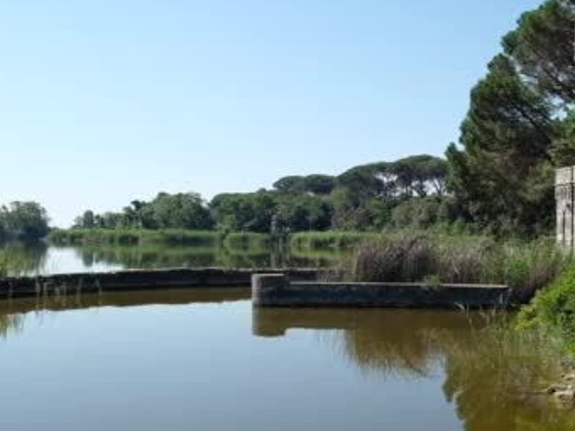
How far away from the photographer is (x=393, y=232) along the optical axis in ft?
60.2

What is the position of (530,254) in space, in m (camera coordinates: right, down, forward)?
(4.75, 0.76, 16.27)

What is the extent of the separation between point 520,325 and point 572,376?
719mm

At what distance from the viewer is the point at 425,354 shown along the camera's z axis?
10.5m

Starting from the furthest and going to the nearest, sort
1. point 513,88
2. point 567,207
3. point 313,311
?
point 513,88
point 567,207
point 313,311

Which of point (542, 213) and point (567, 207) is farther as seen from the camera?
point (542, 213)

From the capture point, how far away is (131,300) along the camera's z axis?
17926 mm

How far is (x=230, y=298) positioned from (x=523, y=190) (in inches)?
577

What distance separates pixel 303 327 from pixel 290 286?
249 cm

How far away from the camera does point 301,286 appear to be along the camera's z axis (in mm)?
15932

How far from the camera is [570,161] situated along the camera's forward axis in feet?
87.1

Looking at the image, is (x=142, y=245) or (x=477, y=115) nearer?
(x=477, y=115)

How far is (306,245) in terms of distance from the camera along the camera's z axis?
56.4 meters

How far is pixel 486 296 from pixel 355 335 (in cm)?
412

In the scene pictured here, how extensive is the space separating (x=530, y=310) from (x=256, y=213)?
65502mm

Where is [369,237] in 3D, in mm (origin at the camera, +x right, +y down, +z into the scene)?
(1761, 473, 17959)

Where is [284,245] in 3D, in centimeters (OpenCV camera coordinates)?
(-16, 204, 5612)

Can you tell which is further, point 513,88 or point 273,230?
point 273,230

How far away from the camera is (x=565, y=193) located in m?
22.2

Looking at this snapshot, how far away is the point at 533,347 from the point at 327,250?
1568 inches

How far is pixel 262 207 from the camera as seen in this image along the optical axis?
74.6 meters

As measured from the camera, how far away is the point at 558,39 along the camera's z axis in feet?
90.3

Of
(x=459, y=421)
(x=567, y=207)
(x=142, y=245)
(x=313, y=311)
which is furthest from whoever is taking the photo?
(x=142, y=245)
